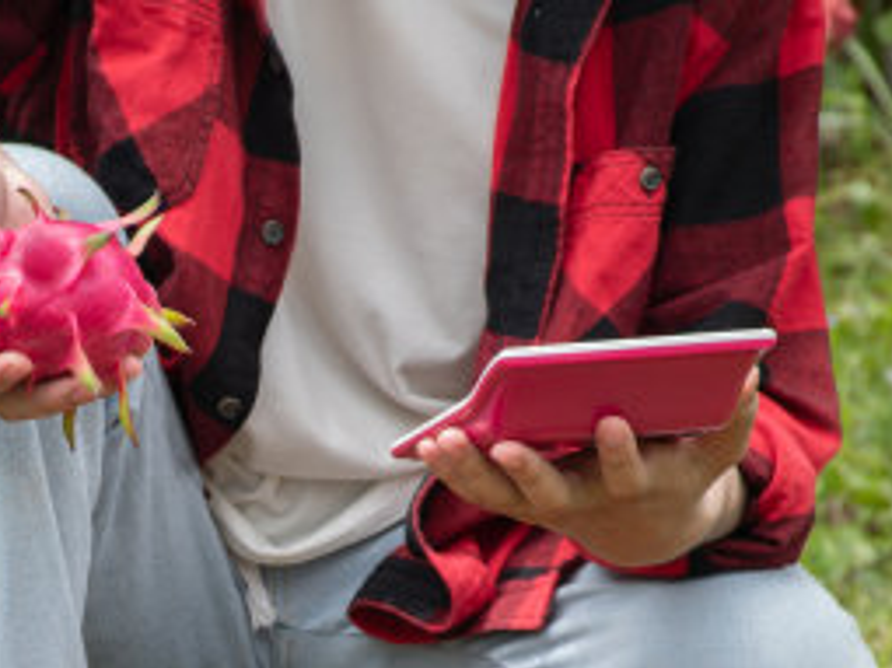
Give the depth of pixel (316, 176) relative to the camera. Use a full sentence.
From the lens, pixel (316, 176) is about 202 centimetres away.
Give the depth of pixel (792, 159) relative to the camera. Use a full sentence.
From the lens, pixel (792, 159) is about 206 centimetres away.
Give the depth of pixel (533, 575) relative to the camera. Use a full sentence.
From the lens, pixel (533, 575) is about 205 centimetres away.
